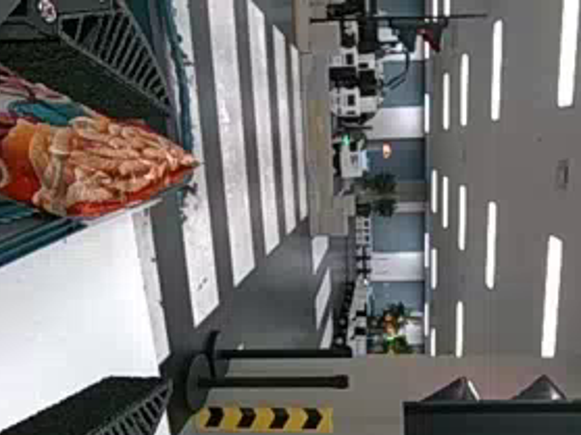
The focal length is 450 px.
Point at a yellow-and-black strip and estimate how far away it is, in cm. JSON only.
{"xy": [263, 421], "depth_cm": 252.6}
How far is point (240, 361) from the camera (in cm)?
328.3
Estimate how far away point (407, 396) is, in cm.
269.2
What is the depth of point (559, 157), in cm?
405.5
